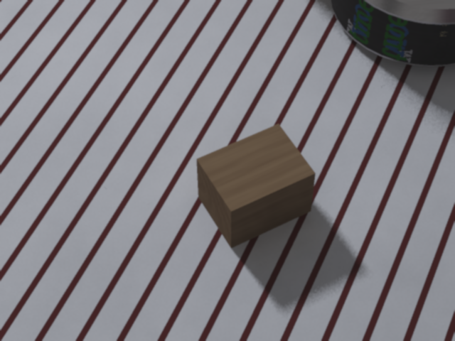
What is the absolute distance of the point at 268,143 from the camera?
36.9 cm

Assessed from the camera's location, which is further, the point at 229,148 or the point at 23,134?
the point at 23,134

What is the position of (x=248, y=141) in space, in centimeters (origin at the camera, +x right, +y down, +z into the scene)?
(0.8, -1.1, 37.0)

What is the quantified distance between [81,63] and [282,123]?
96 mm

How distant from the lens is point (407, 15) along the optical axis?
40.2cm

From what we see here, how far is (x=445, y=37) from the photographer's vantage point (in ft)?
1.337

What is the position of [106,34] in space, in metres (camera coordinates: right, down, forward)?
(-0.056, -0.063, 0.440)

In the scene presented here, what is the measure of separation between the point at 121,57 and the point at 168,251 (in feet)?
0.348

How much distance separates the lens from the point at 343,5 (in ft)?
1.404

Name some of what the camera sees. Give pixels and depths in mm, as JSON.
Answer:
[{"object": "block", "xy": [255, 185], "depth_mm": 358}]

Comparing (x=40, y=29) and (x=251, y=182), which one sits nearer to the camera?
(x=251, y=182)

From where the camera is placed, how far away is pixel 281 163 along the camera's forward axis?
36.4 centimetres

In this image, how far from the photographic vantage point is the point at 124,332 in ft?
1.148

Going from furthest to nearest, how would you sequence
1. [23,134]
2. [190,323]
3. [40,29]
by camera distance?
[40,29], [23,134], [190,323]

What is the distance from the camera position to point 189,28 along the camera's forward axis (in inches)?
17.42

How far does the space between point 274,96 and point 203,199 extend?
0.066m

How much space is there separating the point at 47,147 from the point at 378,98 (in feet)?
0.474

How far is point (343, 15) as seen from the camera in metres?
0.432
